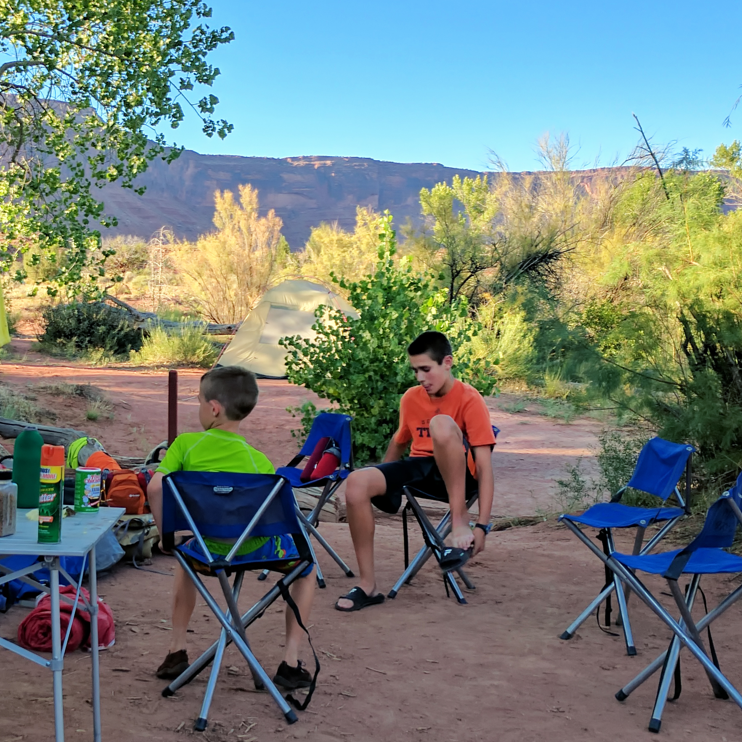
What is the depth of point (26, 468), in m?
2.699
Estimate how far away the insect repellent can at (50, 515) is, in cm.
248.6
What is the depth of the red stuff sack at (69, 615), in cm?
366.2
